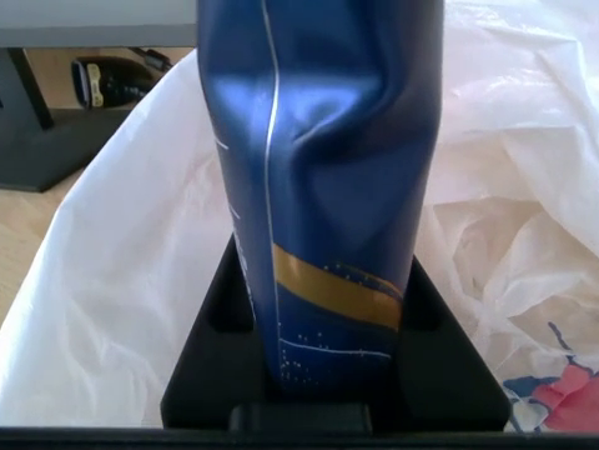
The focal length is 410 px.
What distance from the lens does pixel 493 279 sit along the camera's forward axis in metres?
0.198

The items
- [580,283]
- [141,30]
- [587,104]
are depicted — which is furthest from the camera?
[141,30]

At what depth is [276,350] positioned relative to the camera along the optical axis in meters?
0.067

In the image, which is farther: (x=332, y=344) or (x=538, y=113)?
(x=538, y=113)

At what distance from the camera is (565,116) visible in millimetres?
145

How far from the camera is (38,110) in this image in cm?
41.4

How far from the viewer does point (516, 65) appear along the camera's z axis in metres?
0.144

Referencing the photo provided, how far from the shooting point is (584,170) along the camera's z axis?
15.2 cm

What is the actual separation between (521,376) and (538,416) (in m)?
0.016

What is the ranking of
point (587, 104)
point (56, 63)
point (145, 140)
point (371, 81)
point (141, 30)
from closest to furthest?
1. point (371, 81)
2. point (145, 140)
3. point (587, 104)
4. point (141, 30)
5. point (56, 63)

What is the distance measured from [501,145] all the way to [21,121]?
18.06 inches

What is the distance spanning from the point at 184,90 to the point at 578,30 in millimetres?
126

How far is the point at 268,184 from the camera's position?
0.052m

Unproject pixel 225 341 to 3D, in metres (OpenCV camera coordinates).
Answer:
(-0.014, 0.022, 0.075)

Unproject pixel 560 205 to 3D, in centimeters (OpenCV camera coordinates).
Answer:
(10.3, -0.8, 16.6)

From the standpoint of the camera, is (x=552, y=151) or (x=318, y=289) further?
(x=552, y=151)

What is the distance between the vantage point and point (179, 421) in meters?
0.063

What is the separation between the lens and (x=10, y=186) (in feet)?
1.082

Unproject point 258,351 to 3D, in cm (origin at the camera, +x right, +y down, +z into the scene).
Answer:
(-0.8, 2.3, 7.4)

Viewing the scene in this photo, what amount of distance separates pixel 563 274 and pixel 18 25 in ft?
1.392

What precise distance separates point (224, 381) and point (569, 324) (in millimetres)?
171

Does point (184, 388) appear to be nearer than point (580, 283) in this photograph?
Yes

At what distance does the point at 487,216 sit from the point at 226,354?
172mm
